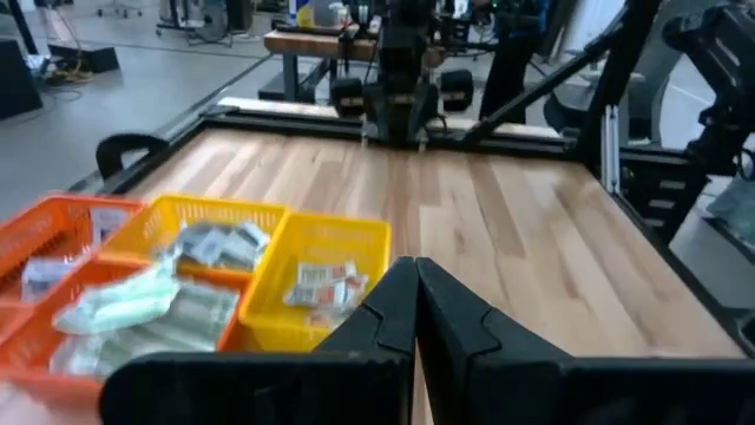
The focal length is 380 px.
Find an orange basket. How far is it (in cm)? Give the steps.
Position in the image: (48, 231)
Opposite edges: (35, 206), (73, 255)
Apparent size = sqrt((73 - 35)^2 + (255 - 206)^2) = 62 px
Physical size ≈ 6.3 cm
Depth = focal length * physical size / apparent size = 380 * 6.3 / 62 = 38.6 cm
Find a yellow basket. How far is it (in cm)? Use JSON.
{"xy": [321, 240], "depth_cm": 42.5}
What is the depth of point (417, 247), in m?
0.484
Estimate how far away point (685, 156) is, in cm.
112.9
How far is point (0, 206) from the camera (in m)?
1.771
